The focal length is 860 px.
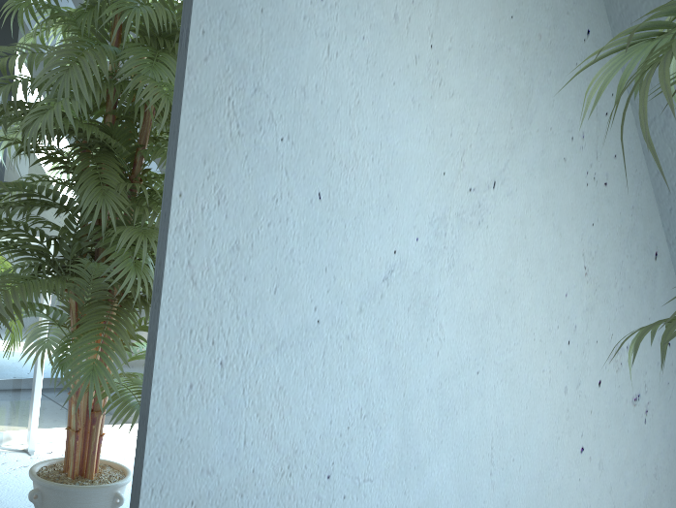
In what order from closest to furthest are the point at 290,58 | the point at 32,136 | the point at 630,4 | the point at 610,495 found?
1. the point at 32,136
2. the point at 290,58
3. the point at 630,4
4. the point at 610,495

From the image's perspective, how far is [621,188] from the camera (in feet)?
6.86

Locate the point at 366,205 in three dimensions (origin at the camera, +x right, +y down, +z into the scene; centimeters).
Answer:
(5, -9, 159)

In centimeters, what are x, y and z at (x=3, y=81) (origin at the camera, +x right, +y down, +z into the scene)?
(-46, -24, 118)

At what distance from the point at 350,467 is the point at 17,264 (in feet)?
2.43

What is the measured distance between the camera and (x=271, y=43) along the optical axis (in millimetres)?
1428

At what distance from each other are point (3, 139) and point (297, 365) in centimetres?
63

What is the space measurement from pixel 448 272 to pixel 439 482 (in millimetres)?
436

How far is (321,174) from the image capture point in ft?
4.98

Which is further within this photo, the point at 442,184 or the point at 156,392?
the point at 442,184

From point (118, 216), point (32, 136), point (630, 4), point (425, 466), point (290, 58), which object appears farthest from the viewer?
point (630, 4)

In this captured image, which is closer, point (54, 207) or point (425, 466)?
point (54, 207)

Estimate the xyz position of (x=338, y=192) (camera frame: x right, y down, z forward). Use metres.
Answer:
(0.00, -0.11, 1.55)

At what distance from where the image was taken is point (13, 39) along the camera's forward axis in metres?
1.18

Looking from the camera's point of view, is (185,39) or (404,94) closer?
(185,39)

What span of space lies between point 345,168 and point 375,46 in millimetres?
231

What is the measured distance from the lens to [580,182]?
6.52 ft

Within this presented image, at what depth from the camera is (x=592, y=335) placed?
207 cm

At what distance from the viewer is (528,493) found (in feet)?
6.47

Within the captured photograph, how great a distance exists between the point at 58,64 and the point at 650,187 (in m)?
1.52

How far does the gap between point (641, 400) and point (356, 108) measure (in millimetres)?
1199

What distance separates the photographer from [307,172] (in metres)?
1.50

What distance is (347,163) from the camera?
61.1 inches
